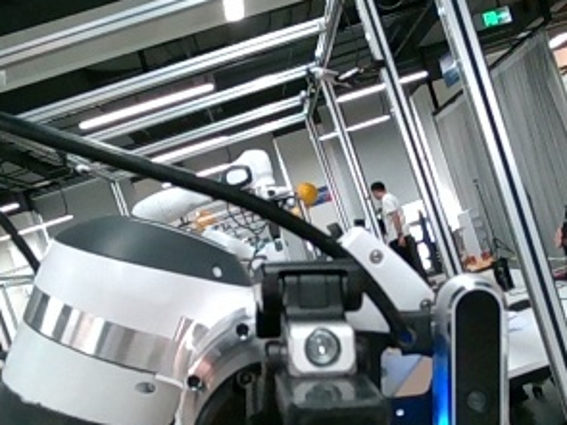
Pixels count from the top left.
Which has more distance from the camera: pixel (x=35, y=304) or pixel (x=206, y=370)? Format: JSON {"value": "pixel (x=35, y=304)"}
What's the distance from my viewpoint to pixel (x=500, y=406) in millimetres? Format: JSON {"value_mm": 281}
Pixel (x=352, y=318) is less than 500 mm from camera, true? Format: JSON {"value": true}
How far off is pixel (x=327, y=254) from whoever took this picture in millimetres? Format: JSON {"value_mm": 261}
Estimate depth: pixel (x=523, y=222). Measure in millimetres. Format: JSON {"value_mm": 1310}
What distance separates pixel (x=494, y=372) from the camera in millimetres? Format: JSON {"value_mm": 284}
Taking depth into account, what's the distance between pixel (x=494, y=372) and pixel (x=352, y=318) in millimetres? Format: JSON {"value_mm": 64}
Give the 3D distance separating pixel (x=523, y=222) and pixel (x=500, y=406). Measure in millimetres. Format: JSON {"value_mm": 1087}
